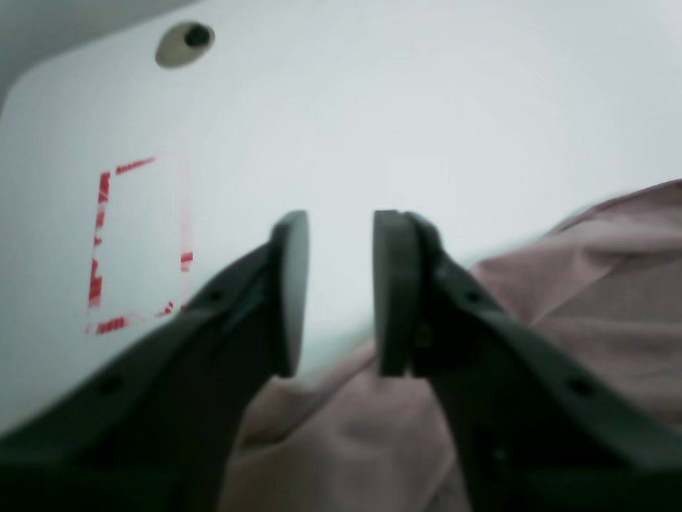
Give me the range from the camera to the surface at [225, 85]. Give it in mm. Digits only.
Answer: 361
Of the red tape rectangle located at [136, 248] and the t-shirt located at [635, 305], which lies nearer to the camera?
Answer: t-shirt
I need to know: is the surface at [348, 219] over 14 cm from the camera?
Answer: yes
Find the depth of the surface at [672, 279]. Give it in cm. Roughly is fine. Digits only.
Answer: 19
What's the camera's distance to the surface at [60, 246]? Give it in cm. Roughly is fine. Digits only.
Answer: 32
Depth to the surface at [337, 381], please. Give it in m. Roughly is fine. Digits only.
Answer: 0.20
